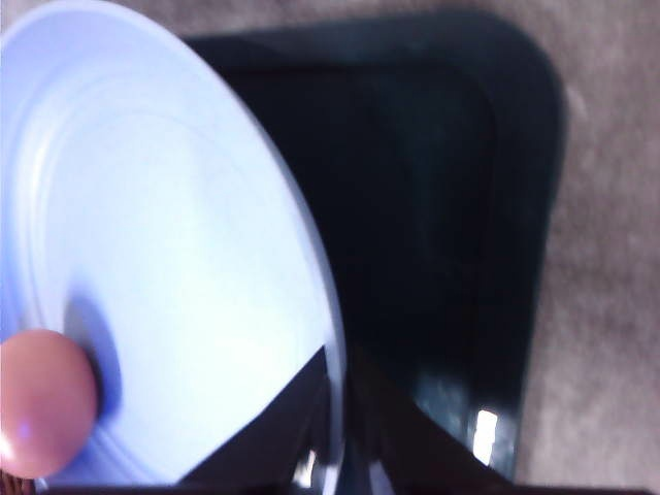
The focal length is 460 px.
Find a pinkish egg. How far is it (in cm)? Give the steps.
Location: (46, 375)
Endpoints: (48, 330), (48, 474)
Span in the image = 474 - 330 = 144 px
Actual span ≈ 5.5 cm
Depth = focal length × actual span / span in the image = 460 × 5.5 / 144 = 17.6 cm
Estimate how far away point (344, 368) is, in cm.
10.8
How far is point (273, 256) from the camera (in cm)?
13.2
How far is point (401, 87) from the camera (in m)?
0.109
